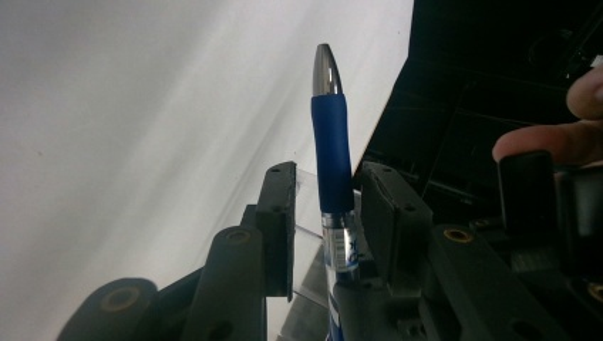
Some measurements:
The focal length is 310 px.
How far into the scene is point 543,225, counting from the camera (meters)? Roughly 0.132m.
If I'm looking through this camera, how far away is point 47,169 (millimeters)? Roughly 101mm.
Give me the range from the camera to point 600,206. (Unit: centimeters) Roughly 11.7cm.
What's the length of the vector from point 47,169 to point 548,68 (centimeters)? Roughly 157.6cm.
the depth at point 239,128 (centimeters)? Roughly 18.7cm.
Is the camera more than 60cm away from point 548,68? Yes.
